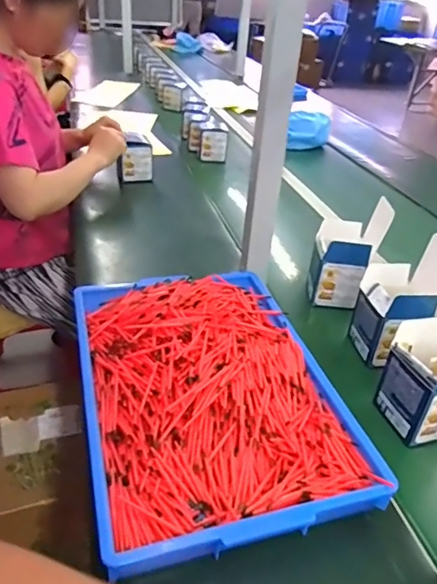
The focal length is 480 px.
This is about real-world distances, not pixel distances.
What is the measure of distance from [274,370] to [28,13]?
930 millimetres

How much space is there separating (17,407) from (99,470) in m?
0.710

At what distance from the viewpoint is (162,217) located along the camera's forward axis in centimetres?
113.4

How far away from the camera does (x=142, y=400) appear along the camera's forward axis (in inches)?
20.84

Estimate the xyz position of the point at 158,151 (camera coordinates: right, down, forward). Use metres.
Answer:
(-0.183, -0.430, 1.472)

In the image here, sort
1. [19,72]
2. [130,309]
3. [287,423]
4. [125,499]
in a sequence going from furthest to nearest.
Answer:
[19,72] → [130,309] → [287,423] → [125,499]

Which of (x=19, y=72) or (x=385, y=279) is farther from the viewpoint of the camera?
(x=19, y=72)

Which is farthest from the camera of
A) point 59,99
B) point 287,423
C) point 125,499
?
point 59,99

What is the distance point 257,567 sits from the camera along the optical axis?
1.536ft

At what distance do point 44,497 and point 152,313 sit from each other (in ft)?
1.667

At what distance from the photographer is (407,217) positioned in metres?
1.338

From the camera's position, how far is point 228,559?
1.544ft

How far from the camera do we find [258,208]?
75.0 centimetres

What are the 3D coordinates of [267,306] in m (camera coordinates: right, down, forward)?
(0.075, 0.022, 0.728)

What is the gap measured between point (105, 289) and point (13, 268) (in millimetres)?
546

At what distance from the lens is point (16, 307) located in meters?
1.220

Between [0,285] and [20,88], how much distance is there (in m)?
0.462

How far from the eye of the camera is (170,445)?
0.515 m

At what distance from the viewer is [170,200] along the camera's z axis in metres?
1.197

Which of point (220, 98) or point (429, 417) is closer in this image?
point (429, 417)

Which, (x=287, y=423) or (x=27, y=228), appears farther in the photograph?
(x=27, y=228)

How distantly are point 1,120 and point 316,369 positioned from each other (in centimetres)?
76.7

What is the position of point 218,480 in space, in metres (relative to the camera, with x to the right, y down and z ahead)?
(0.001, 0.195, 0.497)
